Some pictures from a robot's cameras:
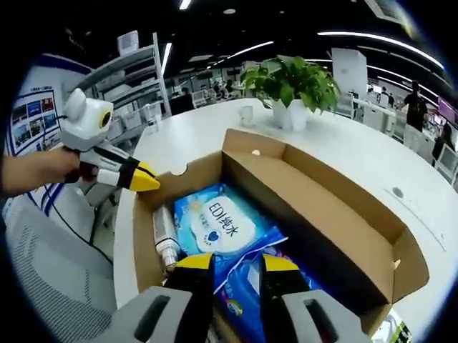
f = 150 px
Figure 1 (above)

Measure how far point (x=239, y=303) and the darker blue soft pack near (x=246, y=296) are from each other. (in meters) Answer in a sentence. Measured point to point, point (x=239, y=303) and the darker blue soft pack near (x=246, y=296) are 0.008 m apart.
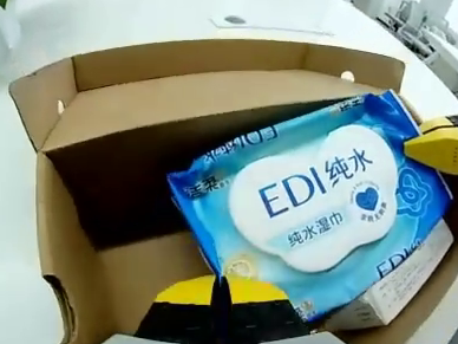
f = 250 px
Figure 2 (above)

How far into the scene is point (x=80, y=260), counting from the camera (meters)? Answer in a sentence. The image puts point (x=80, y=260) at a depth of 0.113 m.
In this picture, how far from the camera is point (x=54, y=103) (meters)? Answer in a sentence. Point (x=54, y=103) lies at roughly 0.137 m from the camera.
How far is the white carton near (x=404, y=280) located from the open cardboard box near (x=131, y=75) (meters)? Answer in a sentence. The white carton near (x=404, y=280) and the open cardboard box near (x=131, y=75) sit about 0.297 m from each other.
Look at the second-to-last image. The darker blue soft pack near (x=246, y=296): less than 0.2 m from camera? yes
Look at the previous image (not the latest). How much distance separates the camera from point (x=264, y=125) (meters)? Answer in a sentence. Point (x=264, y=125) appears at a camera distance of 0.603 m.
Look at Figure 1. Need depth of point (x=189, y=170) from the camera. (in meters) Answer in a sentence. The image puts point (x=189, y=170) at a depth of 0.230 m.
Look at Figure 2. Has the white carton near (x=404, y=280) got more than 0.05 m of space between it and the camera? yes
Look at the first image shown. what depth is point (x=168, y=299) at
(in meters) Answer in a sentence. Point (x=168, y=299) sits 0.049 m from the camera.
